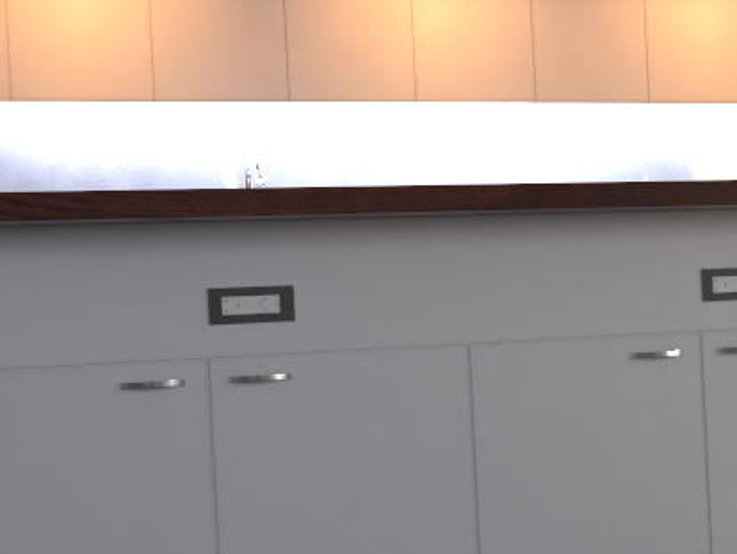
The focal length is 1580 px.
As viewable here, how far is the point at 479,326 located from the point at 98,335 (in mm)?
738

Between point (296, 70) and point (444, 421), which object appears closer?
point (444, 421)

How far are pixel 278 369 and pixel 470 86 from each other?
318cm

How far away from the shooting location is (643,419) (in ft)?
10.5

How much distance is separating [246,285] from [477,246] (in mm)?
471

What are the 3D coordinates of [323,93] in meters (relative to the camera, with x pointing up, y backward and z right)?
(0.67, -5.81, -0.16)

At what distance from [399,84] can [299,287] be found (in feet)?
9.84

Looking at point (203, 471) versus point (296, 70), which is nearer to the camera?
point (203, 471)

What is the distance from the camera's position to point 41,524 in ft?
9.31

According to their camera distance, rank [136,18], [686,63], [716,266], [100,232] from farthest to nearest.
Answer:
[686,63] → [136,18] → [716,266] → [100,232]

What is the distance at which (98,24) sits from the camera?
558 cm

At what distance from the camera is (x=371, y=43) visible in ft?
19.3

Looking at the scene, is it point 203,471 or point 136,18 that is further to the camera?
point 136,18

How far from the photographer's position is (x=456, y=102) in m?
5.96

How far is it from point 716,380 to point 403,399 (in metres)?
0.69

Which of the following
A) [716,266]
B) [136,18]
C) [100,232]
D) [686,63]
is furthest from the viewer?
[686,63]

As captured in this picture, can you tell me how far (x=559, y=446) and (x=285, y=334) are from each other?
0.61m

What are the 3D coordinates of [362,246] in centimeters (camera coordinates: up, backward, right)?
(6, -304, -1)

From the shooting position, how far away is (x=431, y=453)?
306 centimetres

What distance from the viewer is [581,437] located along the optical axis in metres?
3.15

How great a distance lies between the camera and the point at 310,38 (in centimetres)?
580

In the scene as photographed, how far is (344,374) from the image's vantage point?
3015 millimetres

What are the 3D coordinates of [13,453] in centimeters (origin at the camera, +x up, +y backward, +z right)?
(-31, -283, -63)
